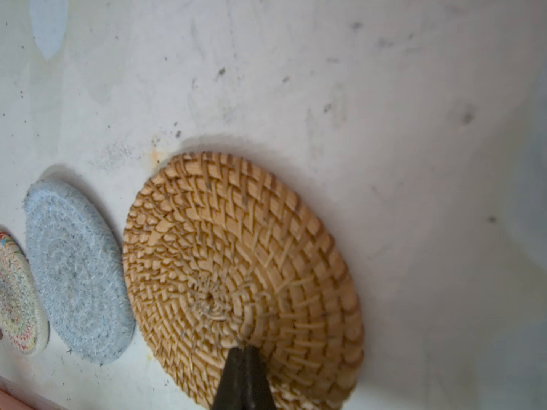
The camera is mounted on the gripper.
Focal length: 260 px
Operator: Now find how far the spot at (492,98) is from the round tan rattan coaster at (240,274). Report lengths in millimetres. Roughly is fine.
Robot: 78
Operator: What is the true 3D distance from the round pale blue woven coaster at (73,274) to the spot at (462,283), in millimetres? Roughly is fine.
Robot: 177
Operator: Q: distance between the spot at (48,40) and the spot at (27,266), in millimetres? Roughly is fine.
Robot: 150
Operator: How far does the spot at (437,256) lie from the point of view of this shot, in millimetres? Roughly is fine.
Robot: 71
